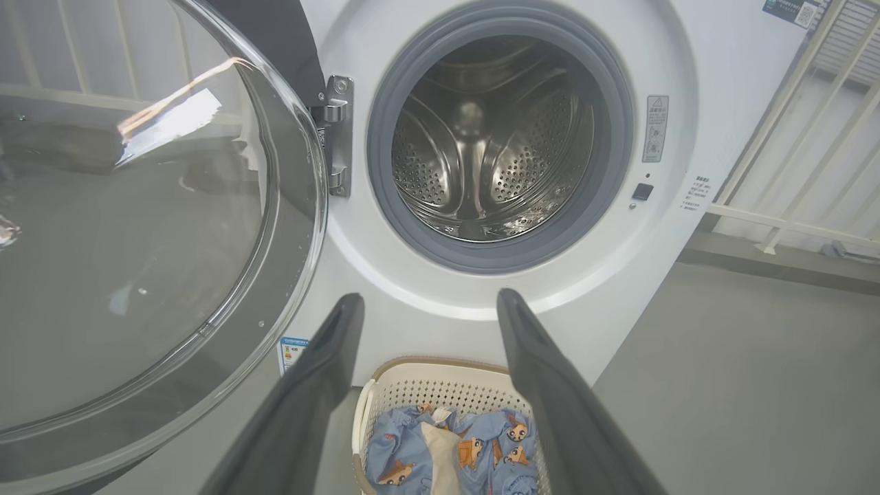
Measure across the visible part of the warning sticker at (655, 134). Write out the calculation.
Physical size ≈ 7.9 cm
Endpoints: (653, 162), (658, 95)
Size in the image = √((658 - 653)² + (162 - 95)²) = 67 px
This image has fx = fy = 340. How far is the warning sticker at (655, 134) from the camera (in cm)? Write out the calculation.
Depth = focal length × physical size / size in the image = 340 × 7.9 / 67 = 40.1 cm
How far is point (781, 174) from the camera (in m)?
1.204
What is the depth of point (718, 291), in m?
1.153
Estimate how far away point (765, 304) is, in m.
1.125
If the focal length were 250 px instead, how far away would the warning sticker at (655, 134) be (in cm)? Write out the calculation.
Depth = focal length × physical size / size in the image = 250 × 7.9 / 67 = 29.5 cm
